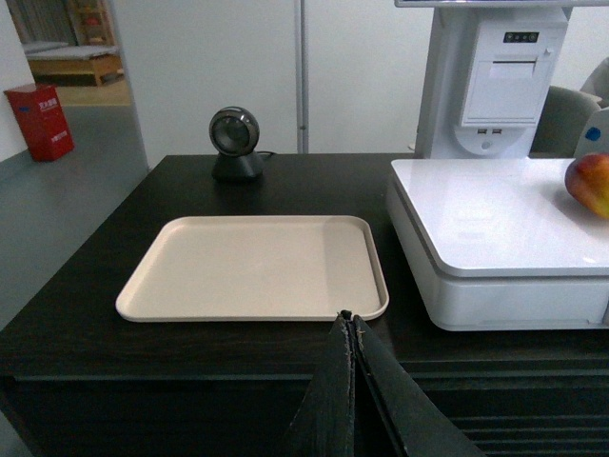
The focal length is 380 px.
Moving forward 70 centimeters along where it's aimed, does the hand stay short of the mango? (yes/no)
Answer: no
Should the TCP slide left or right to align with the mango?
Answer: right
